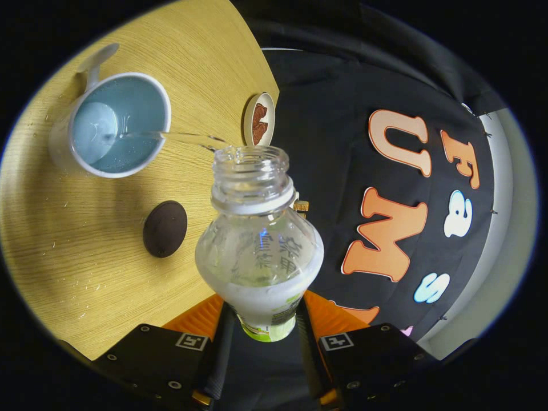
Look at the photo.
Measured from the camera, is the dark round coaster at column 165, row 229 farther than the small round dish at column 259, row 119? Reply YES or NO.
NO
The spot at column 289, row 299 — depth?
7.9 cm
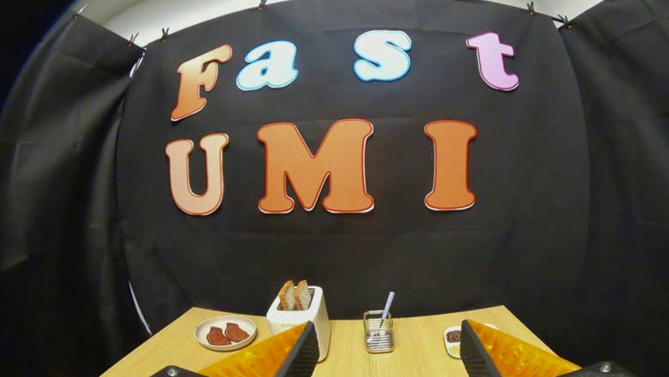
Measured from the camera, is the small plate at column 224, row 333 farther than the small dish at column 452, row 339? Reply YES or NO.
YES
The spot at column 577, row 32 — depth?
63.6 cm
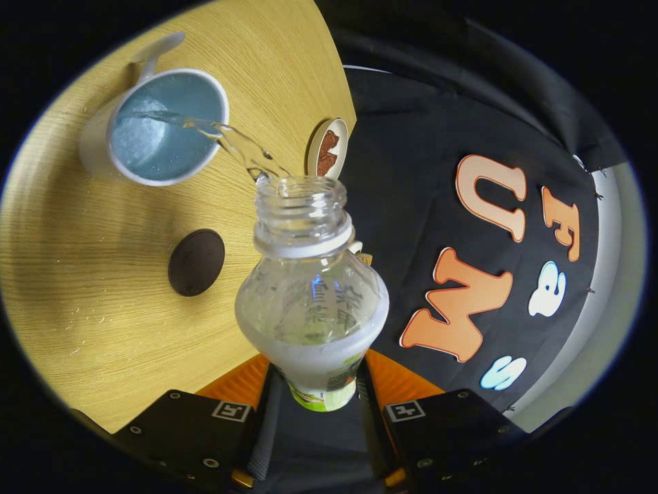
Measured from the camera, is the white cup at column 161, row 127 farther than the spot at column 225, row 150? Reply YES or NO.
NO
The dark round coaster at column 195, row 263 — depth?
25.0 cm
